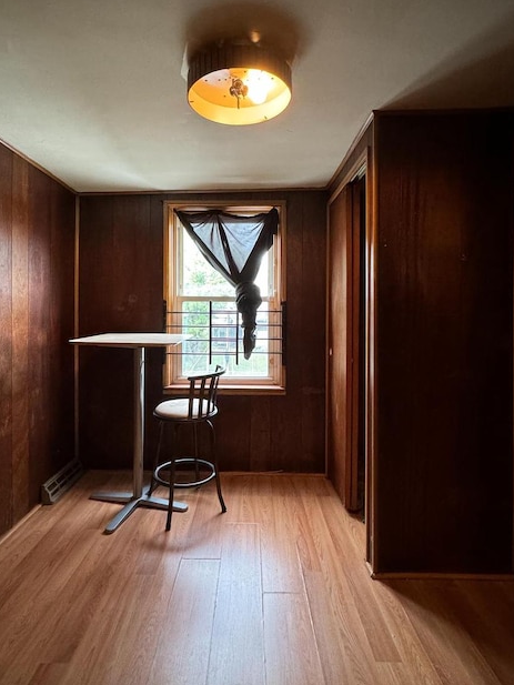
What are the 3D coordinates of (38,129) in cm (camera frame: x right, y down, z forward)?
(-116, -113, 202)

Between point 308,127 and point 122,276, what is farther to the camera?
point 122,276

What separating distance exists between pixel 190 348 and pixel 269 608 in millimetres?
1927

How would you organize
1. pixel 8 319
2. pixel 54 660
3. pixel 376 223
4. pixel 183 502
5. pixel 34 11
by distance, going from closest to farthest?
pixel 34 11, pixel 54 660, pixel 376 223, pixel 8 319, pixel 183 502

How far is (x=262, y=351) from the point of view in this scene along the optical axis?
129 inches

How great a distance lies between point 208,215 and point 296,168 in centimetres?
82

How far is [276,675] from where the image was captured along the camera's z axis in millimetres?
1525

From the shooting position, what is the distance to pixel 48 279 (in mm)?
2762

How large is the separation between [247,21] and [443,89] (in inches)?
38.3

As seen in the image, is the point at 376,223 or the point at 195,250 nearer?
the point at 376,223

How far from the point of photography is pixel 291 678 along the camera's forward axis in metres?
1.51

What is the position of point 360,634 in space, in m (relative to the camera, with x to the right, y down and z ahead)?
(0.40, 1.15, 1.72)

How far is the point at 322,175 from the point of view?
2.84 m

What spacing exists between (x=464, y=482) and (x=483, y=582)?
1.56ft

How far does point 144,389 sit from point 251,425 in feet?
2.90

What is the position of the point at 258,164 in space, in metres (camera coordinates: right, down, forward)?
(0.00, -1.18, 2.59)

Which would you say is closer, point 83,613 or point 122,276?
point 83,613

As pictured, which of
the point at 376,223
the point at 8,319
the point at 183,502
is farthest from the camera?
the point at 183,502

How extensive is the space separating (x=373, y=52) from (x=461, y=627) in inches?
90.1

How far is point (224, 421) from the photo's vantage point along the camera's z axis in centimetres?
323

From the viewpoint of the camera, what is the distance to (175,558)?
2.17m

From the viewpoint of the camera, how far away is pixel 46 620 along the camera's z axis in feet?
5.71

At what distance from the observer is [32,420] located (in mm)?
2619
